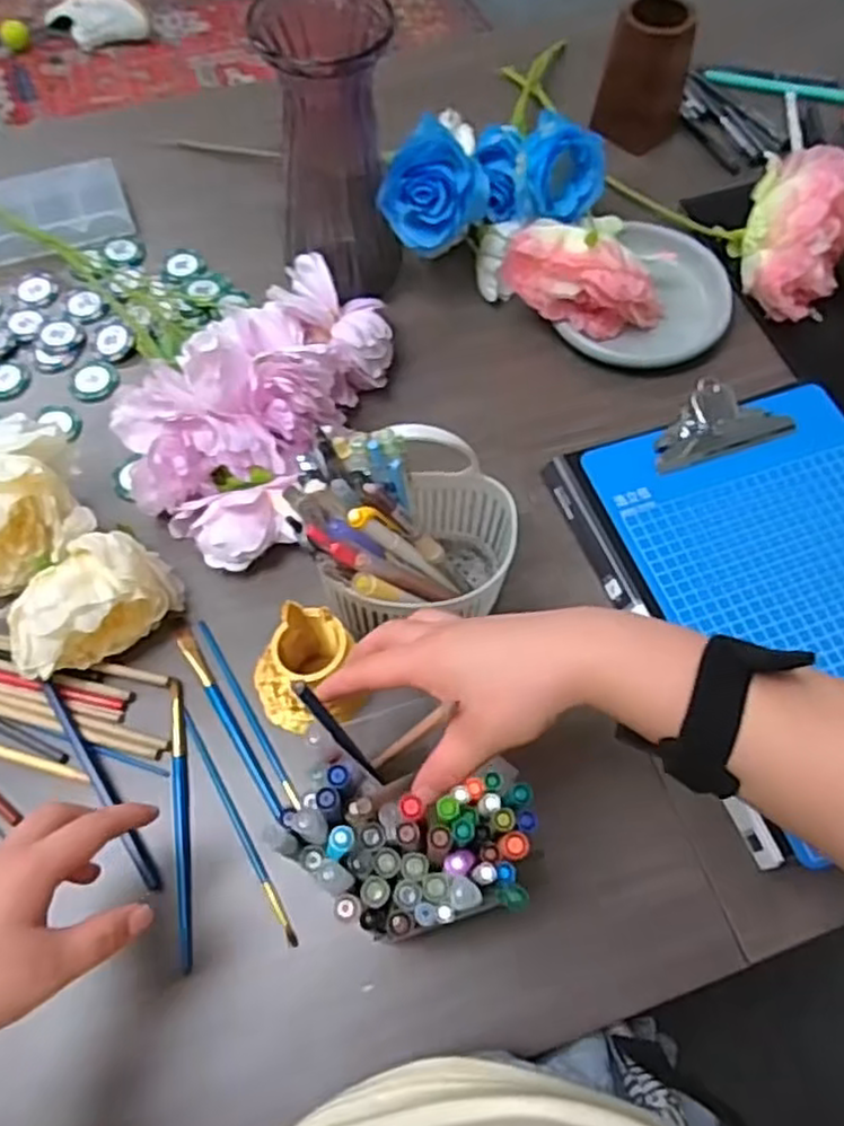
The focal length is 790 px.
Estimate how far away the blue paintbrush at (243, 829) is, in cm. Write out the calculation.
Edges: (185, 716), (297, 946)
Real size across the view: about 15.8 cm
Size in pixels = sqrt((297 - 185)^2 + (946 - 716)^2) = 256 px
Distance from the camera = focal length * real size / size in pixels = 790 * 15.8 / 256 = 48.8 cm
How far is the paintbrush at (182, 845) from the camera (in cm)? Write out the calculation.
Edges: (177, 680), (186, 974)
Real size across the view: about 18.4 cm
Size in pixels = sqrt((186 - 177)^2 + (974 - 680)^2) = 294 px
Distance from the camera = focal length * real size / size in pixels = 790 * 18.4 / 294 = 49.4 cm
